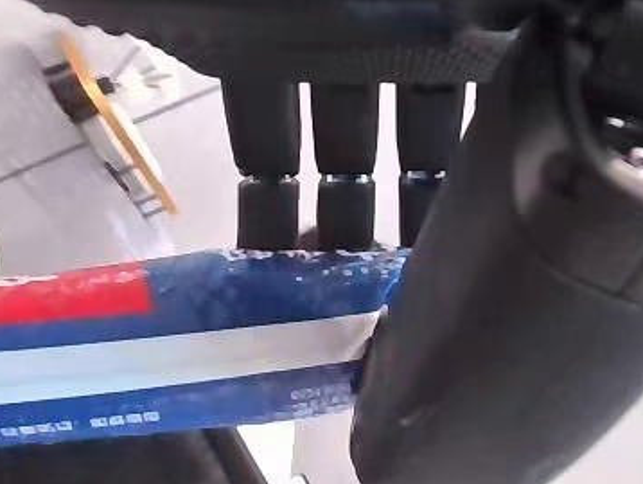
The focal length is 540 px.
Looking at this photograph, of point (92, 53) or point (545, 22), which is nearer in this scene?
point (545, 22)

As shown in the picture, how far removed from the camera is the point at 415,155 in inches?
5.06

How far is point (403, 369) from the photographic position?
7.8 centimetres

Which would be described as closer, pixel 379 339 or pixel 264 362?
pixel 379 339

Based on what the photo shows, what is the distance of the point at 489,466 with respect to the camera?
0.075 meters

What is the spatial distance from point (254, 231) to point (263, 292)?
24 millimetres

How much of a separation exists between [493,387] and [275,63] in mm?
67

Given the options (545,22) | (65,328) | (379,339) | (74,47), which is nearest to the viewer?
(545,22)

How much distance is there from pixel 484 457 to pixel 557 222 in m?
0.040

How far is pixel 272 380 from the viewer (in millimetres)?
110

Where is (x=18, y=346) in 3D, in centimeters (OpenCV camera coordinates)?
(-5.5, 1.9, 10.9)

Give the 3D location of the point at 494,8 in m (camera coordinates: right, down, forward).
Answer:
(0.020, -0.027, 0.059)

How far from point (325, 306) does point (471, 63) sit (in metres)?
0.055

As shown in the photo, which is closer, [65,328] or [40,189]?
[65,328]

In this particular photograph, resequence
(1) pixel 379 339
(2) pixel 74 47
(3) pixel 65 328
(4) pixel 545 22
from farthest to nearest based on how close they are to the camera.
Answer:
1. (2) pixel 74 47
2. (3) pixel 65 328
3. (1) pixel 379 339
4. (4) pixel 545 22

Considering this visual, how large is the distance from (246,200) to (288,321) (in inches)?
1.41

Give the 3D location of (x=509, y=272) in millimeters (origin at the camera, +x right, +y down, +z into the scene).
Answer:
(21, 4, 58)

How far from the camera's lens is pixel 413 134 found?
12.6 cm

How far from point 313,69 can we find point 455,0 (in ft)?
0.148

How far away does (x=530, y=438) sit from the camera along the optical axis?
0.068m

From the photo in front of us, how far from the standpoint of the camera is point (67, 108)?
733mm

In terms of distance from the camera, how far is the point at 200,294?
111mm

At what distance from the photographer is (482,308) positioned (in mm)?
63
